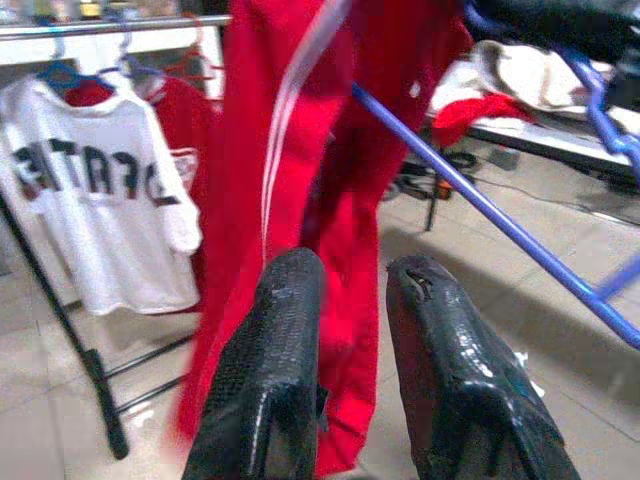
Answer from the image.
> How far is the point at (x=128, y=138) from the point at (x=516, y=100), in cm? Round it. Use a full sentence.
The 3D distance between the point at (x=128, y=138) and the point at (x=516, y=100) comes to 74 cm.
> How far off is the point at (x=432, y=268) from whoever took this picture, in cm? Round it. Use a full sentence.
Relative to the camera, the point at (x=432, y=268) sits at a depth of 8 cm.
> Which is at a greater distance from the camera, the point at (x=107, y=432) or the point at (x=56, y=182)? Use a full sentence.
Between the point at (x=107, y=432) and the point at (x=56, y=182), the one lying at greater depth is the point at (x=107, y=432).
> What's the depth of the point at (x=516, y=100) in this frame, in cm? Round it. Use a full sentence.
The point at (x=516, y=100) appears at a camera distance of 78 cm.
